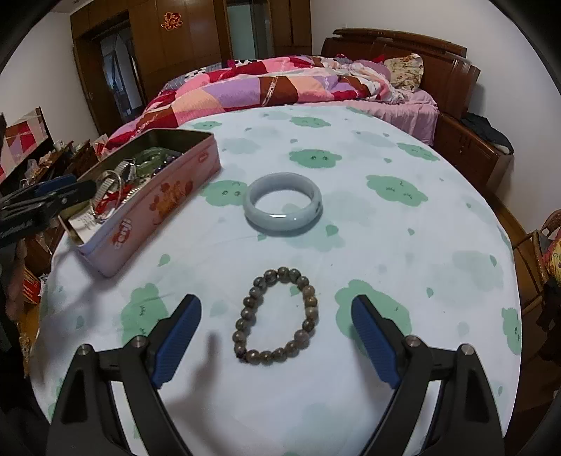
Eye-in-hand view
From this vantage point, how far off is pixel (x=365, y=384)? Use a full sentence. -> Pixel (x=365, y=384) has a depth from the camera of 0.095 m.
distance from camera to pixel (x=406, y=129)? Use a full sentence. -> Relative to the camera, pixel (x=406, y=129) sits at a depth of 0.983 m.
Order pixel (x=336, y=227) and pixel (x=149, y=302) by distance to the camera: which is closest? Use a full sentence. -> Between pixel (x=336, y=227) and pixel (x=149, y=302), the one that comes first in depth is pixel (x=149, y=302).
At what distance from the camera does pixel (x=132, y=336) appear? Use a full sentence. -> Along the camera's viewing axis, pixel (x=132, y=336) is 0.122 m out.
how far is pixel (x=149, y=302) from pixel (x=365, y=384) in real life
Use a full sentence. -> The vector from pixel (x=365, y=384) to pixel (x=149, y=302) has a length of 0.162 m.
